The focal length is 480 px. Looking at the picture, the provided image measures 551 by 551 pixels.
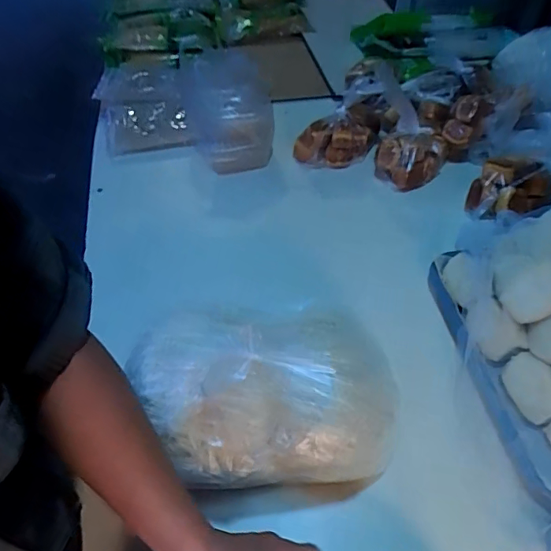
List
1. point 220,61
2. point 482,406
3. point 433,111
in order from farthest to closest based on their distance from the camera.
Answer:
point 220,61 → point 433,111 → point 482,406

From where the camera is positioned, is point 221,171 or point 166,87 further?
point 166,87

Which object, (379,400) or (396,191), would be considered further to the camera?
(396,191)

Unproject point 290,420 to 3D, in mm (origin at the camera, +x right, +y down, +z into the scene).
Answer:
(16, 149, 497)

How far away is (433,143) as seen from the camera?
0.90 m

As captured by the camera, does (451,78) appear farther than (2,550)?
Yes

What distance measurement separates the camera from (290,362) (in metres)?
0.52

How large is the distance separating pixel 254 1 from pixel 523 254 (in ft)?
5.36

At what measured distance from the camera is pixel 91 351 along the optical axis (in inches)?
15.92

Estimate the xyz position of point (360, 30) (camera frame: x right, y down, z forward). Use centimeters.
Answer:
(23.3, -67.0, 130.5)

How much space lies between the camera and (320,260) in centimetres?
87.0

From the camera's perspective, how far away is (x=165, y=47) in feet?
4.21

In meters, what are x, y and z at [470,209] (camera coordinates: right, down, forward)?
(0.339, -0.115, 0.827)

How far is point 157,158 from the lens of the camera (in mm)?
1011

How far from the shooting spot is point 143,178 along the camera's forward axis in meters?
1.00

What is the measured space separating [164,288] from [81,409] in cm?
47.8

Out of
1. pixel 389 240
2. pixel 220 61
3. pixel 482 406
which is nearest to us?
pixel 482 406

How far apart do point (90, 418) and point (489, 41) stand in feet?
3.98

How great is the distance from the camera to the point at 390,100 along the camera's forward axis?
945 mm

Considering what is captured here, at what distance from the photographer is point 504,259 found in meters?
0.68

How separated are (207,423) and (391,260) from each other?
0.49 m

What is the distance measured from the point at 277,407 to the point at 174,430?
108 millimetres

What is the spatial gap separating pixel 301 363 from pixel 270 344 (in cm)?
4.1
